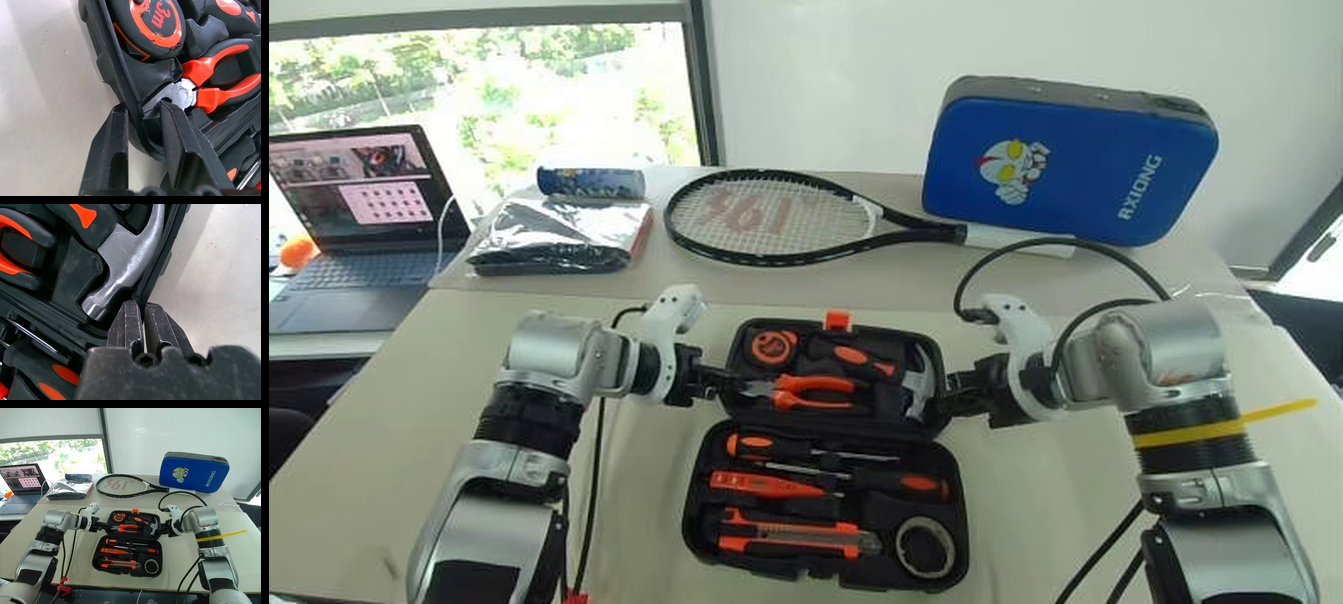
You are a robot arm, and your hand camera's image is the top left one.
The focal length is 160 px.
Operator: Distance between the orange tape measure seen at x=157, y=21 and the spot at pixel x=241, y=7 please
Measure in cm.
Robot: 10.3 cm
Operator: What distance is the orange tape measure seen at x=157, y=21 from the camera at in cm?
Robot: 9.7 cm
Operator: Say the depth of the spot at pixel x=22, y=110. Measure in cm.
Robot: 9.8 cm
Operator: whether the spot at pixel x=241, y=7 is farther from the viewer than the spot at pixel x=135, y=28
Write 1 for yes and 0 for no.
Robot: 1
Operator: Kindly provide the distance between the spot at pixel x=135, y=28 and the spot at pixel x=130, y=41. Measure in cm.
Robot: 0.8 cm
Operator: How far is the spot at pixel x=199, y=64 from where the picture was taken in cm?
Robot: 11.7 cm
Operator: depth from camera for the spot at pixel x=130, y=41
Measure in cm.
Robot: 9.2 cm
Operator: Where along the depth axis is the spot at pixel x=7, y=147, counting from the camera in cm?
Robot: 9.3 cm
